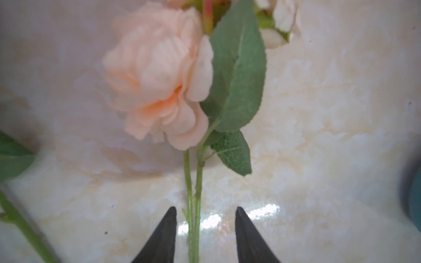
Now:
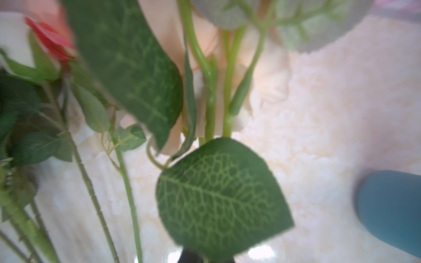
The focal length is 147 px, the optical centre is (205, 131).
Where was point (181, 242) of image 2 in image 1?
moved
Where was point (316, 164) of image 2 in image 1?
[346, 146]
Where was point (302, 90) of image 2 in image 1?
[325, 16]
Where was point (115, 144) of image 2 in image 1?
out of view
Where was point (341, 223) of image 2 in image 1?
[381, 226]
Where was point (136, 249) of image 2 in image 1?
out of view
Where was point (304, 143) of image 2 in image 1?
[326, 116]
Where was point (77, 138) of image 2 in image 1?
out of view
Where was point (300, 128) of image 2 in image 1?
[320, 91]
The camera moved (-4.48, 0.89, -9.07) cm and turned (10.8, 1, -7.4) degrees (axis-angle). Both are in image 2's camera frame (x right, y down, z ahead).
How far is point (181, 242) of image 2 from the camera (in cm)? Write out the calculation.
In image 1: it moved, so can't triangulate
Estimated depth ~ 5.3 cm
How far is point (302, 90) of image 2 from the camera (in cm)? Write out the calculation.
In image 1: (325, 16)
Lens distortion: small, but non-square pixels can throw off triangulation
Estimated depth ~ 22.5 cm
